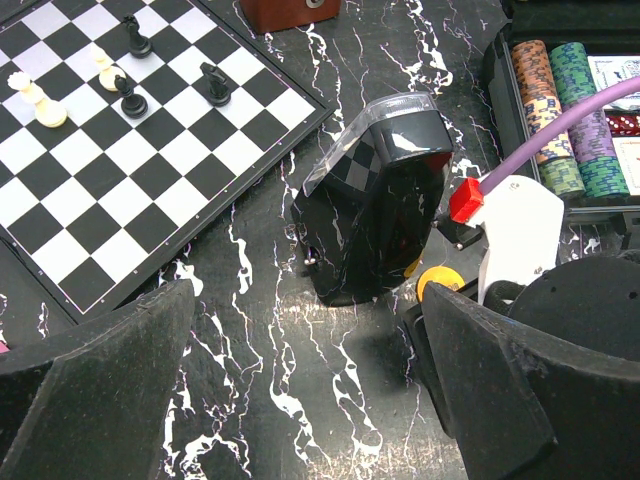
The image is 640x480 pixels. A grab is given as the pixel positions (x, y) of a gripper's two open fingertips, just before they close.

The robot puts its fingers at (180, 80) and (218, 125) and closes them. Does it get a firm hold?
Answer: No

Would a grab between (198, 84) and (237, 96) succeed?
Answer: Yes

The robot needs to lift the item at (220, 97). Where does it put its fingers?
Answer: [[202, 106], [231, 75]]

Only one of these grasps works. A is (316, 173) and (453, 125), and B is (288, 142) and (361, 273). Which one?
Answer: A

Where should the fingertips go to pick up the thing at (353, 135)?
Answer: [[379, 90], [464, 214]]

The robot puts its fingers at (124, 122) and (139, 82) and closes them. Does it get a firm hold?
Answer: Yes

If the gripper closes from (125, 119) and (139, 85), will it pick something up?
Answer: Yes

